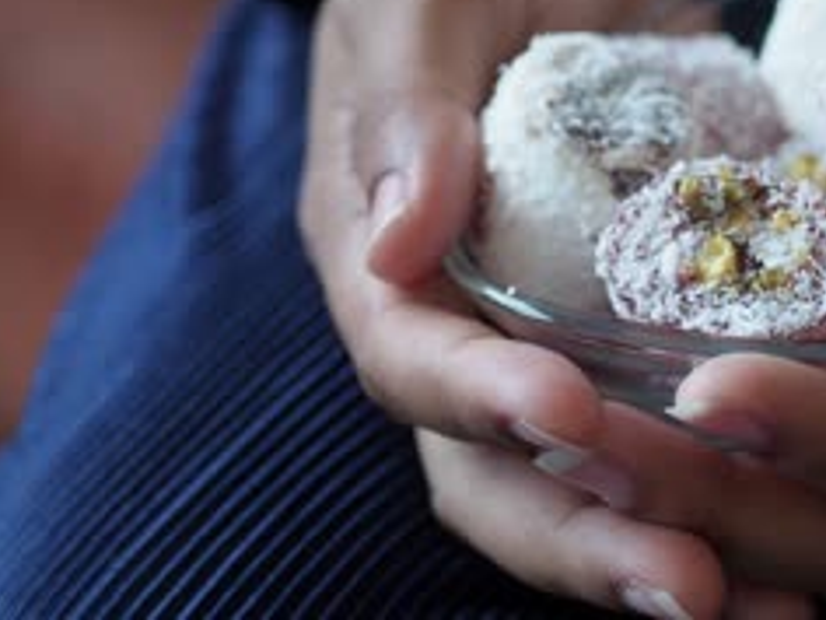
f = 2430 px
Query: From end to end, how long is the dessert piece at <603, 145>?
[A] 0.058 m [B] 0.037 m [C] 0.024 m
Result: A
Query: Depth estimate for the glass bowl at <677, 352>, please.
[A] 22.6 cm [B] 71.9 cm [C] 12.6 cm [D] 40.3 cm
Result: D
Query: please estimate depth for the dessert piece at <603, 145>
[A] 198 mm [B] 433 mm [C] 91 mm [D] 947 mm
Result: B
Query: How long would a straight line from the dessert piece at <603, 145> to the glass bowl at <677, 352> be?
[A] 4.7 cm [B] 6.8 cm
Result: A
